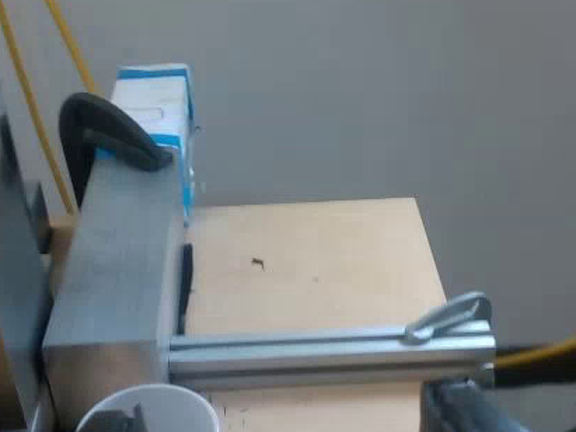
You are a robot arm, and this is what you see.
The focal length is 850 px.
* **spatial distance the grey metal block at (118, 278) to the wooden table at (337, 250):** 231 mm
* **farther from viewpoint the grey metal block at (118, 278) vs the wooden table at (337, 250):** The wooden table
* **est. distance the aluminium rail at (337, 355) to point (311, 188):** 832 mm
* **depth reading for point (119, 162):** 764 mm
